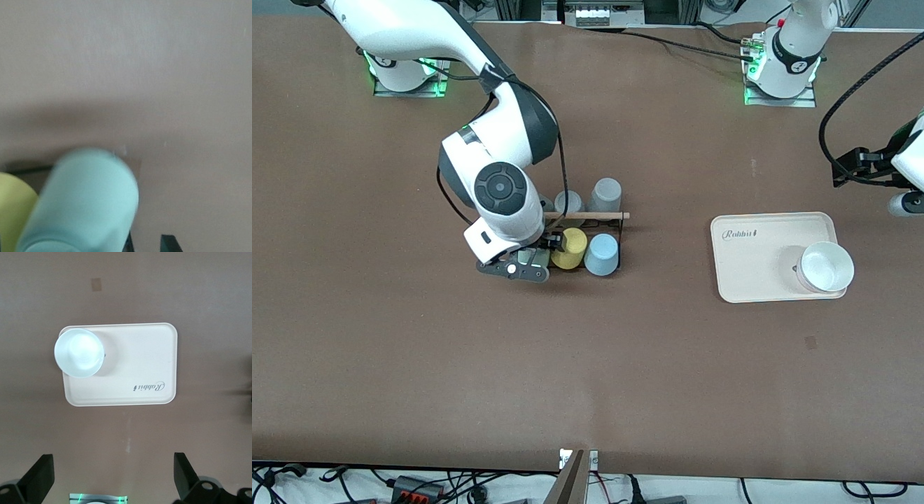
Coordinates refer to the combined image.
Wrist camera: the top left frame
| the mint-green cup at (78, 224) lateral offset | left 0.2 centimetres |
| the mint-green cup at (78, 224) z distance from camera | 16.0 centimetres |
